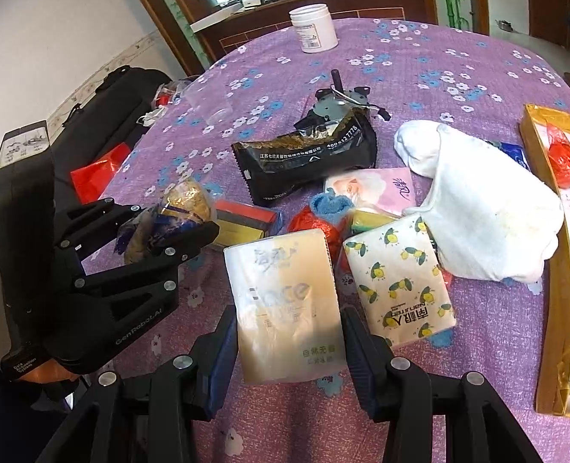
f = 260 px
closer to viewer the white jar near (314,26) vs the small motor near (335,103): small motor
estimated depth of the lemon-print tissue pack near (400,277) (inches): 6
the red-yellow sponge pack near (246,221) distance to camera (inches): 9
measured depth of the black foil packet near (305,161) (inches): 9
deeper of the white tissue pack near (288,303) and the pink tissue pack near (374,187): pink tissue pack
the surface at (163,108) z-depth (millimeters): 1084
